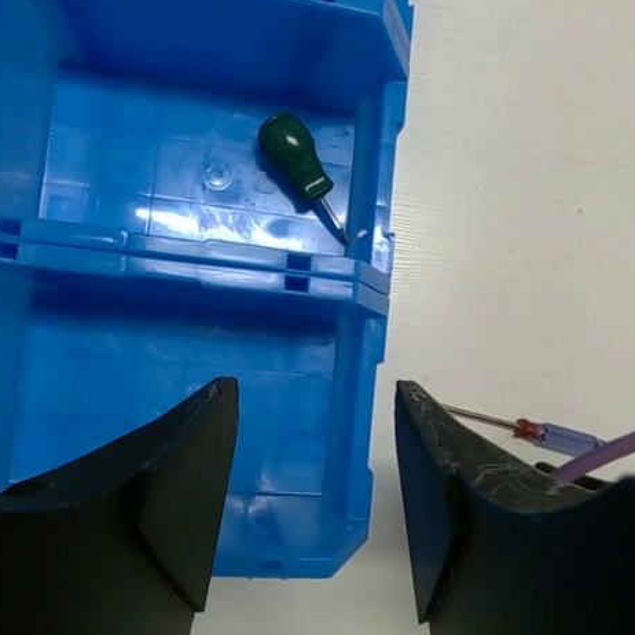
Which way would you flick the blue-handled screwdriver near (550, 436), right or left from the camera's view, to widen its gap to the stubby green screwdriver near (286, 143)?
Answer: right
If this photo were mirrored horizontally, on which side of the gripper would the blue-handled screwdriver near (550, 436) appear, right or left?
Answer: left
